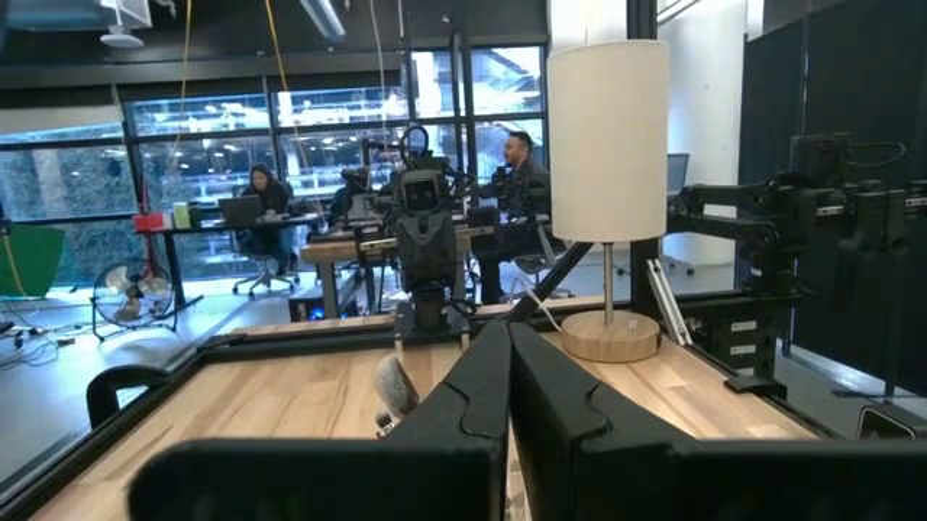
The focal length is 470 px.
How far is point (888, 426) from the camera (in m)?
0.381
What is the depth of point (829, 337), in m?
2.479
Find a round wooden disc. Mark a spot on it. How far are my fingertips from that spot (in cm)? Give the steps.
Where the fingertips would meet: pixel (510, 347), depth ≈ 11.0 cm
Round wooden disc: pixel (623, 340), depth ≈ 65.5 cm
Ahead = object depth - fingertip depth = 65.5 - 11.0 = 54.5 cm
Right of the fingertips ≈ 20.9 cm
Down from the fingertips ≈ 8.7 cm
Distance = sqrt(ahead^2 + right^2 + down^2) = sqrt(54.5^2 + 20.9^2 + 8.7^2) = 59.0 cm
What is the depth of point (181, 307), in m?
4.109
